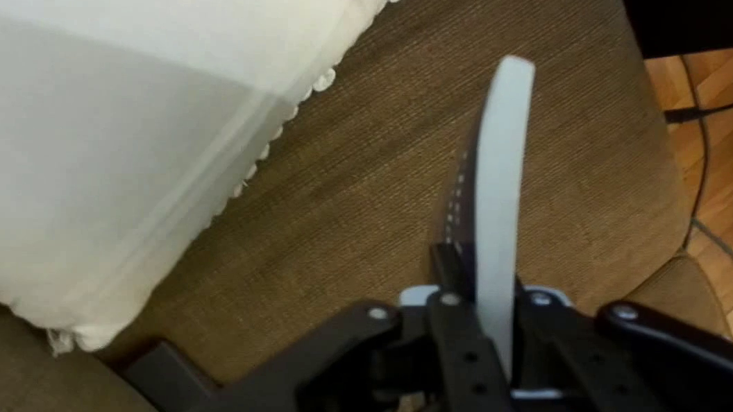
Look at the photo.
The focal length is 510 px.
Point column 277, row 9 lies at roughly 29cm from the camera.
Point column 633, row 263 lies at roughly 54cm from the camera.
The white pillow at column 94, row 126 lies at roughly 26cm from the camera.
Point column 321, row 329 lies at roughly 11cm from the camera.
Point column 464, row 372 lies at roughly 9cm from the camera.
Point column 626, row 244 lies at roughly 54cm from the camera.
